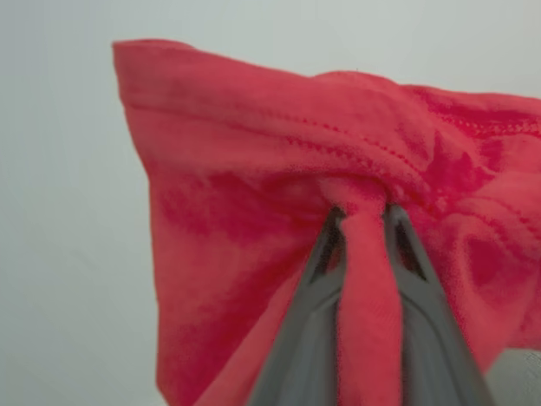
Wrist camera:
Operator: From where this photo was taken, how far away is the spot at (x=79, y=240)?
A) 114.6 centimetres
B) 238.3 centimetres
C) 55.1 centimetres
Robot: C) 55.1 centimetres
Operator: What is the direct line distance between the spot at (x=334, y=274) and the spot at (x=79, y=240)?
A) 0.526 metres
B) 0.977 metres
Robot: A) 0.526 metres
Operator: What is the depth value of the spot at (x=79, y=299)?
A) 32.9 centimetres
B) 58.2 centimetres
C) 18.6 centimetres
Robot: B) 58.2 centimetres
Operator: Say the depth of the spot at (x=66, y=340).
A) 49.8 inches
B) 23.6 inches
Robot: B) 23.6 inches
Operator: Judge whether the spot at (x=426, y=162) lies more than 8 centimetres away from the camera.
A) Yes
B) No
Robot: A) Yes
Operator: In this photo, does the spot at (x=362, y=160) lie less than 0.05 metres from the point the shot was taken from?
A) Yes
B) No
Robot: B) No
